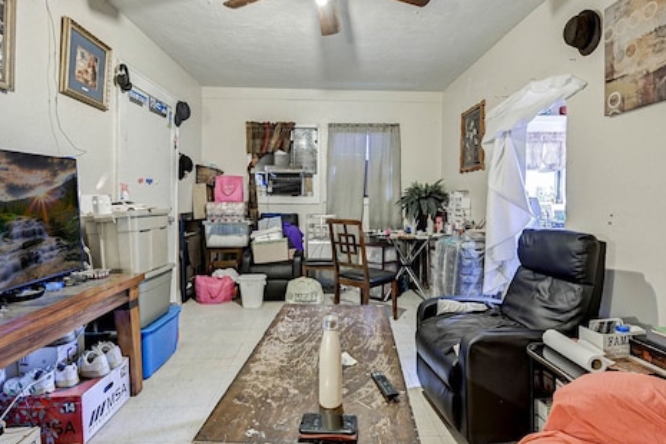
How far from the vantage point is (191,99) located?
177 inches

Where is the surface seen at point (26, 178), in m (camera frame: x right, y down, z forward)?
(-1.43, -0.21, 1.74)

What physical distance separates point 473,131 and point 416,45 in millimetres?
1093

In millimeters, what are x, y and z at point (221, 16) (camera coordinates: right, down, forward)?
(-896, -1657, 2922)

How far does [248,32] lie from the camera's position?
10.5ft

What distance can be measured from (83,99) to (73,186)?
2.55 ft

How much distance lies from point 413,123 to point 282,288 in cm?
281

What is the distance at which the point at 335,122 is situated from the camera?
502 centimetres

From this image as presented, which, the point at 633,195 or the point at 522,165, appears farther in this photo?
the point at 522,165

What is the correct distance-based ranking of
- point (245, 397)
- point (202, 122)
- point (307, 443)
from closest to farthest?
point (307, 443), point (245, 397), point (202, 122)

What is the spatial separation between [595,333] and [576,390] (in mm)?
511

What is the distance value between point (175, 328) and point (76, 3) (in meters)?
2.32

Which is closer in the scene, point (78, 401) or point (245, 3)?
point (78, 401)

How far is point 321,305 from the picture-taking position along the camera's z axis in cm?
237

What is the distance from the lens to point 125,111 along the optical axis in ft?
9.85

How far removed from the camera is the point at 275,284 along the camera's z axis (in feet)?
13.9

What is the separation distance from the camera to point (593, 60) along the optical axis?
7.03 ft

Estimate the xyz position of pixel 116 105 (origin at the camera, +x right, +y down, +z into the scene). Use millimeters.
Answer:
(-1691, -920, 2888)

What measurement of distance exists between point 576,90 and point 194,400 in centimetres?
293

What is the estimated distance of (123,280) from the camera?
2.17 meters

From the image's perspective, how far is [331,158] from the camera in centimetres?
502

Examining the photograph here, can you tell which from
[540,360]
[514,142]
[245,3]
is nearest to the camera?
[540,360]
